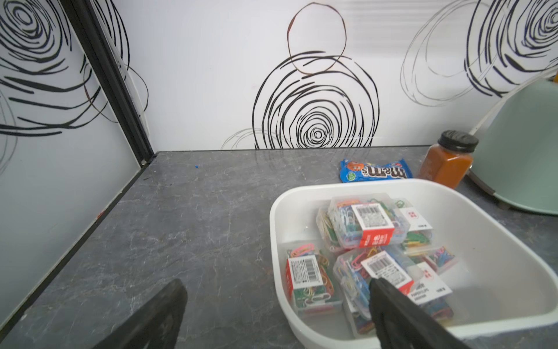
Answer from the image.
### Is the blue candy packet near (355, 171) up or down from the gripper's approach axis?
down

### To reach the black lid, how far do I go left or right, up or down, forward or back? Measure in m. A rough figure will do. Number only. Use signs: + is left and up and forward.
[-0.25, +0.01, +0.20]

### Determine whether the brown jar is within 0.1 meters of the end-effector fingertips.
nope

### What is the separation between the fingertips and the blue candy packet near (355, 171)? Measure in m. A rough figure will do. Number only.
0.32

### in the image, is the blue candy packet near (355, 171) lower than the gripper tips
nope

